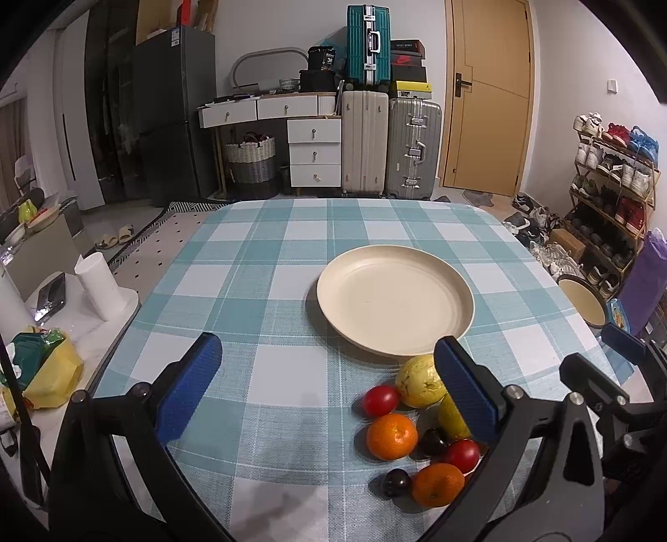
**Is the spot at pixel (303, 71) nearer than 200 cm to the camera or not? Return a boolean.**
True

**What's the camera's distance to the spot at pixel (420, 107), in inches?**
From the lens, the spot at pixel (420, 107) is about 52.0 in away.

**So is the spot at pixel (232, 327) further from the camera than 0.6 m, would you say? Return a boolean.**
False

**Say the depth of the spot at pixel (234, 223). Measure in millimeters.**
Along the camera's viewing axis, the spot at pixel (234, 223) is 511 mm out.

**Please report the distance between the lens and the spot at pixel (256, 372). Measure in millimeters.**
Looking through the camera, the spot at pixel (256, 372) is about 239 mm away.

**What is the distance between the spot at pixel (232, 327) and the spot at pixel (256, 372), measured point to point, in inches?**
The spot at pixel (232, 327) and the spot at pixel (256, 372) are 2.9 in apart.

